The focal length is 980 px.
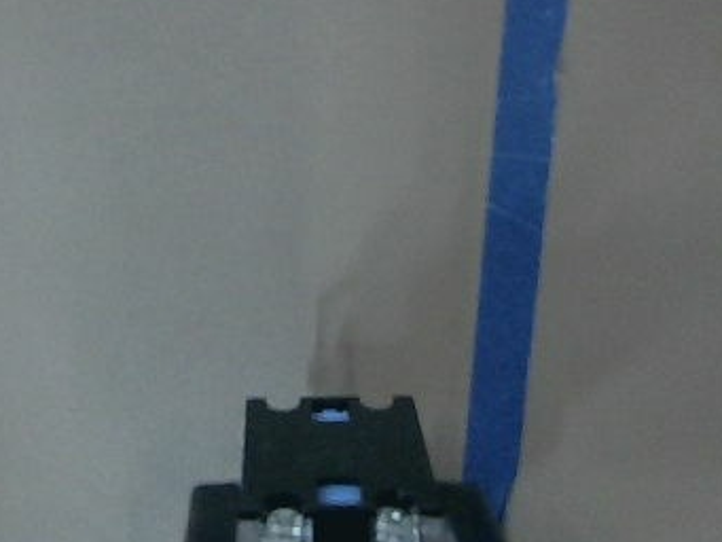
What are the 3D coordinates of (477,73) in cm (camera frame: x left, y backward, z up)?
(-2.0, -16.7, 3.3)

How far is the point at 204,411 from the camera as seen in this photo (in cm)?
19.6

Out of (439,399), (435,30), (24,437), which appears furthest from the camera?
(24,437)

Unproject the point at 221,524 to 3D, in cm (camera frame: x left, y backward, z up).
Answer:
(2.0, -14.6, -3.7)

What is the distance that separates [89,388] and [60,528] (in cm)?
3.5

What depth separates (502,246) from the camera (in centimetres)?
17.5

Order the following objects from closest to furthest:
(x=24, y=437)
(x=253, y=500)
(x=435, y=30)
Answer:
1. (x=253, y=500)
2. (x=435, y=30)
3. (x=24, y=437)

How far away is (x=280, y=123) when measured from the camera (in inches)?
6.92

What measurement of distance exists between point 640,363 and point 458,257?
0.036m

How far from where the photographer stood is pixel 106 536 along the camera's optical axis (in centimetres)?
21.0

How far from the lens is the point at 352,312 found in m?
0.184

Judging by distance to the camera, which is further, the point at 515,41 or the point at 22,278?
the point at 22,278

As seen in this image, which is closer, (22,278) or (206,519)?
(206,519)

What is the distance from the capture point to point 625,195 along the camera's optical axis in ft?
0.552

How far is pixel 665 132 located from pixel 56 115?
11.0cm

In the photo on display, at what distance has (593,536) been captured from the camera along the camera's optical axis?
18.8 centimetres

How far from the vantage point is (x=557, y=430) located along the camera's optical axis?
183mm

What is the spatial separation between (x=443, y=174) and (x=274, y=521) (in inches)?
2.61

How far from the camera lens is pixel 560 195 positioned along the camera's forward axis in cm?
17.0

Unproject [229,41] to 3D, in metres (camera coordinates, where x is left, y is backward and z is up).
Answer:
(0.023, -0.173, 0.041)

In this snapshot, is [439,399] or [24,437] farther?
[24,437]

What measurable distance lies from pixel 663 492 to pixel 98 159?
0.392ft
